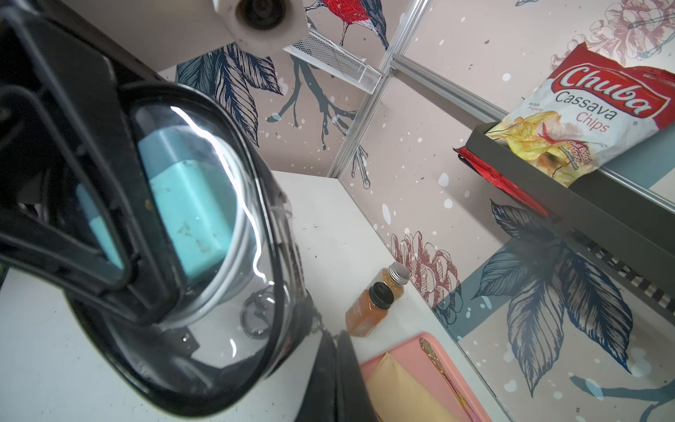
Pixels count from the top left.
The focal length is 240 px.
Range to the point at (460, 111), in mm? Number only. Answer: 599
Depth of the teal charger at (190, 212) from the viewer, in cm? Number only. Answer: 7.3
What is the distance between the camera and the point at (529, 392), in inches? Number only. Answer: 19.1
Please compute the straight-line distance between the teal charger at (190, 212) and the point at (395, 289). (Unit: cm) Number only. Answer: 44.4
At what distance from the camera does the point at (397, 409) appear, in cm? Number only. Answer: 37.1
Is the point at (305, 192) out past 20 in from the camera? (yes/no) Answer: Yes.
